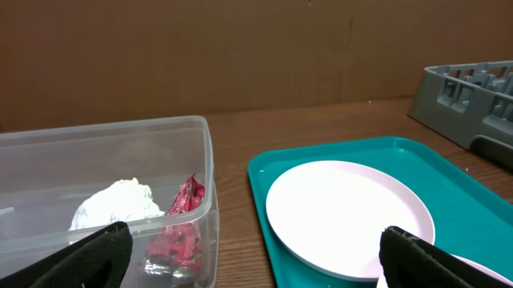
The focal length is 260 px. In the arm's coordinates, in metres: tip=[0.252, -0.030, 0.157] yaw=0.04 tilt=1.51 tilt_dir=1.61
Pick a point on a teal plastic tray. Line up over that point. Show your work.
Teal plastic tray: at (470, 213)
Where the gripper would land: below the picture
Error right in the picture: about 0.263 m
Error up in the picture: about 0.169 m
Picture right, in the arm's axes = (cos(yaw), sin(yaw)) = (cos(0.04), sin(0.04)) = (0.999, 0.040)
Picture up, in the arm's axes = (-sin(yaw), cos(yaw)) = (-0.040, 0.999)
Move = error right * picture right + error up * picture up = 0.263 * (0.999, 0.040) + 0.169 * (-0.040, 0.999) = (0.256, 0.179) m
Goal = tip + move = (0.252, -0.030) + (0.256, 0.179) = (0.508, 0.149) m
Length of the move = sqrt(0.256^2 + 0.179^2) = 0.312 m
Lined up before moving (within 0.02 m)? 0.312 >= 0.02, so no
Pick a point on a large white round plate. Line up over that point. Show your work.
Large white round plate: at (335, 200)
Where the gripper would land: below the picture
Error right in the picture: about 0.102 m
Error up in the picture: about 0.194 m
Picture right, in the arm's axes = (cos(yaw), sin(yaw)) = (cos(0.04), sin(0.04)) = (0.999, 0.040)
Picture up, in the arm's axes = (-sin(yaw), cos(yaw)) = (-0.040, 0.999)
Move = error right * picture right + error up * picture up = 0.102 * (0.999, 0.040) + 0.194 * (-0.040, 0.999) = (0.094, 0.198) m
Goal = tip + move = (0.252, -0.030) + (0.094, 0.198) = (0.346, 0.168) m
Length of the move = sqrt(0.094^2 + 0.198^2) = 0.219 m
Lined up before moving (within 0.02 m)? 0.219 >= 0.02, so no
